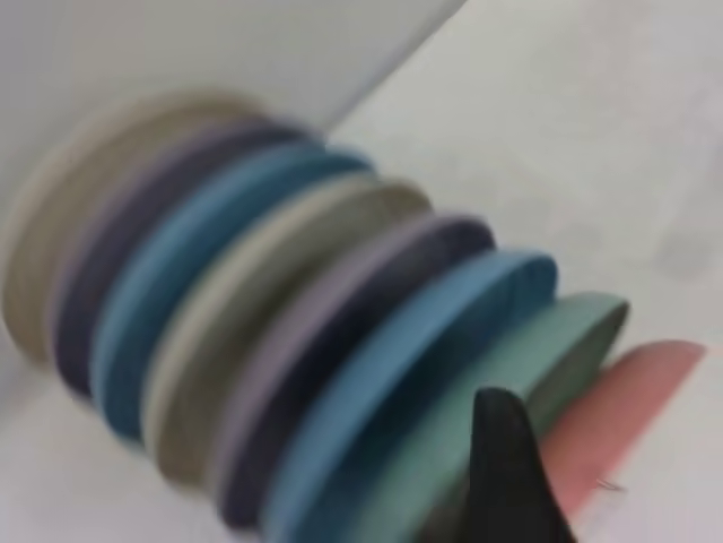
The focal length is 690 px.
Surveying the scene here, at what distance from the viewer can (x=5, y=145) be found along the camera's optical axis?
1.178 ft

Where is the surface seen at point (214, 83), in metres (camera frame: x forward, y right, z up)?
(0.434, -0.097, 0.123)

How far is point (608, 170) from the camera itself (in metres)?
0.490

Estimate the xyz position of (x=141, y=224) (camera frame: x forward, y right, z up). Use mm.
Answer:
(307, -100, 24)

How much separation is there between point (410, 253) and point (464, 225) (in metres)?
0.046

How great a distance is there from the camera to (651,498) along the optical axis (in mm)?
397

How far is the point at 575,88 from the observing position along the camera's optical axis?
1.707ft

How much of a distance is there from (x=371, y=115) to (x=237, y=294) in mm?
309

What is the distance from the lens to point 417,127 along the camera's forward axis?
0.533 metres

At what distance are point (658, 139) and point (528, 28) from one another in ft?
0.454

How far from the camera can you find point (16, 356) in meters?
0.469

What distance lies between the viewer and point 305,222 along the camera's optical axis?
284 millimetres

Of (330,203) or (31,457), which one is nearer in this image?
(330,203)

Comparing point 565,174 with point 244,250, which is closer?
point 244,250

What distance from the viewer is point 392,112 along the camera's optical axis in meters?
0.542

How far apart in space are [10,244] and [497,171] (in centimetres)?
32.1

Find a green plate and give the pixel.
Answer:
(450, 421)

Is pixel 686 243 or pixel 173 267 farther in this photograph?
pixel 686 243
